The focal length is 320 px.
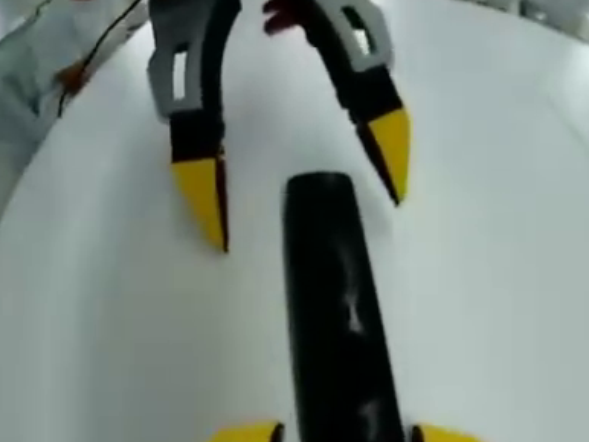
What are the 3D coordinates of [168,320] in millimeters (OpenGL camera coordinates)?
(-65, -48, -150)

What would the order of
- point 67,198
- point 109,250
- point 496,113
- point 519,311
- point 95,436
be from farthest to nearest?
point 496,113, point 67,198, point 109,250, point 519,311, point 95,436

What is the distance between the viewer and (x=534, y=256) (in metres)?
0.155

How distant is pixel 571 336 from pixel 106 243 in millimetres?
286

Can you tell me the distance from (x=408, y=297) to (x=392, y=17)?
0.451m

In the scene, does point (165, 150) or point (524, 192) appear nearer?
point (524, 192)

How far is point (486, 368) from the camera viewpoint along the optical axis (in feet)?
0.397

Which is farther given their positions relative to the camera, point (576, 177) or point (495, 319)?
point (576, 177)

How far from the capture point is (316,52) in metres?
0.318

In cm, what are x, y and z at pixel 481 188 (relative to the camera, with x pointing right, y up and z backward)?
(12.2, 2.5, -18.8)

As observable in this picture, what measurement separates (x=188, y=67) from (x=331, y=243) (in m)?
0.107

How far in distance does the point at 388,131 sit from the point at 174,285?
5.21 inches

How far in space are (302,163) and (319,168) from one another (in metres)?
0.012

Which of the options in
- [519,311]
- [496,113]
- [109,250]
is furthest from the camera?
[496,113]

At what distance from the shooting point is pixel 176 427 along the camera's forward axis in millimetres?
118

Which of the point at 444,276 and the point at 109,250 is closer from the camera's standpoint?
the point at 444,276

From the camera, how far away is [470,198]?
18.3 cm

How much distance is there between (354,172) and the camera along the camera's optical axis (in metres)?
0.200

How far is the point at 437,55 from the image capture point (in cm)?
31.8

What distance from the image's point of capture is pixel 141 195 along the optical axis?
204 millimetres

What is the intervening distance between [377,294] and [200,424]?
0.100 m

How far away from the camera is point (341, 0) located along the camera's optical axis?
12.4 cm

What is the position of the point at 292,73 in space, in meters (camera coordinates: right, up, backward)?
(-0.006, 0.141, -0.287)
